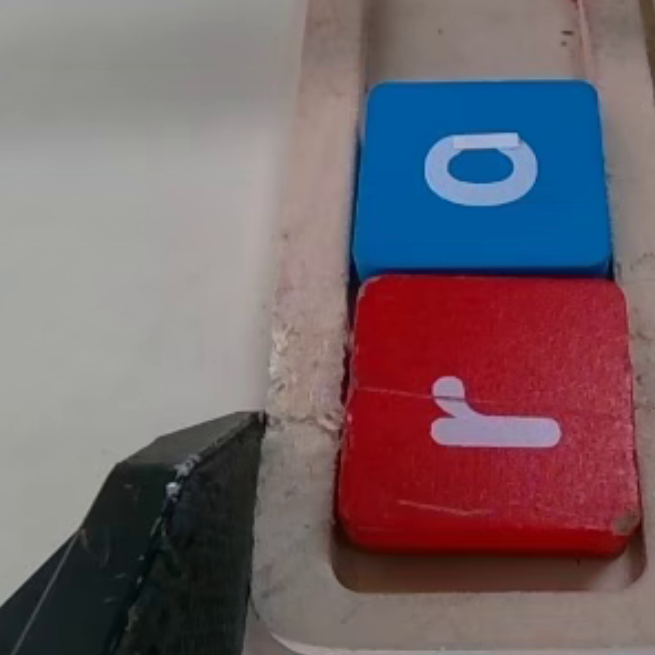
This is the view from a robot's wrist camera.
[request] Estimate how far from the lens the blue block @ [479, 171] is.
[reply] about 10.9 centimeters
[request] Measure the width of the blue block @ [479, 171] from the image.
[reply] about 3.0 centimeters
